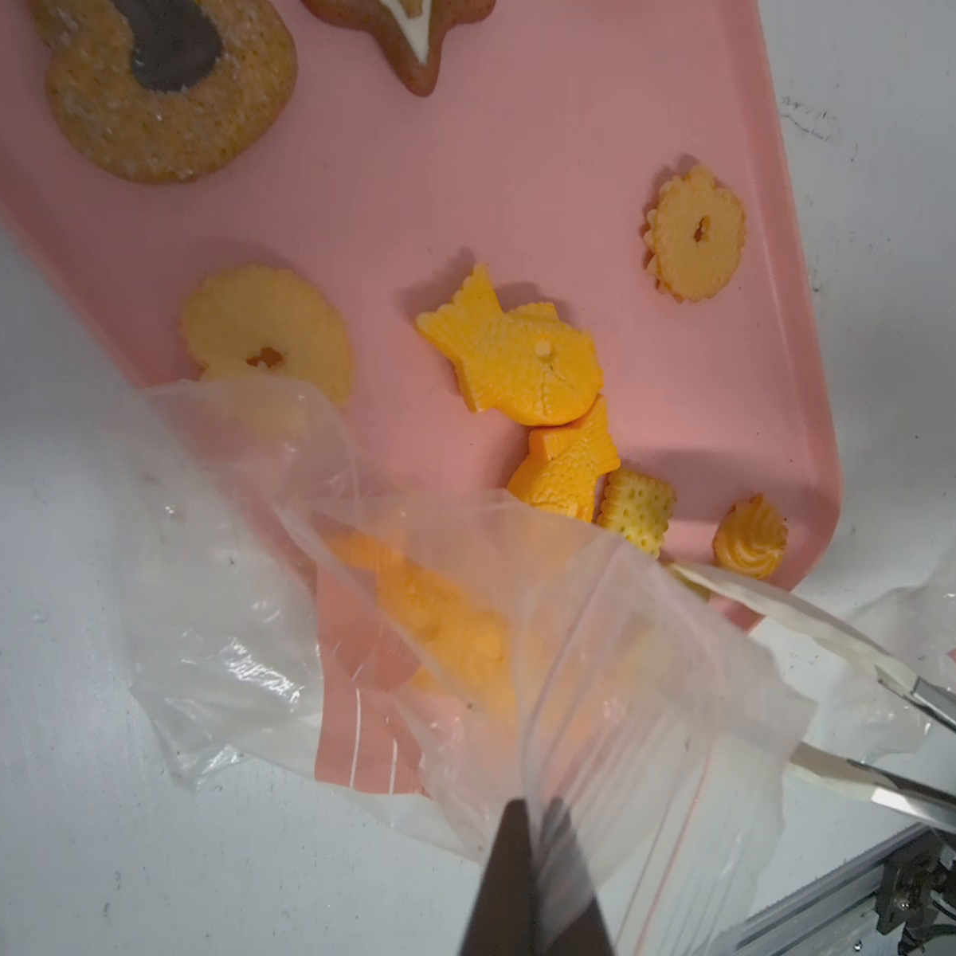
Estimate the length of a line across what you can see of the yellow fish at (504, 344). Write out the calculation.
Physical size ≈ 5.5 cm
Edge pixels: (458, 291), (571, 420)
Size in the image = sqrt((571 - 458)^2 + (420 - 291)^2) = 171 px
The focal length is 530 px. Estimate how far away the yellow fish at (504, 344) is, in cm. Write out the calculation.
Distance = focal length * physical size / size in the image = 530 * 5.5 / 171 = 17.0 cm
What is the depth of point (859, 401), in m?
0.283
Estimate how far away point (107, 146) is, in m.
0.119
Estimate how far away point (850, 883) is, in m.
0.425
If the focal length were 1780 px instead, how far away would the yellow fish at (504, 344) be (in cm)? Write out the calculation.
Distance = focal length * physical size / size in the image = 1780 * 5.5 / 171 = 57.3 cm
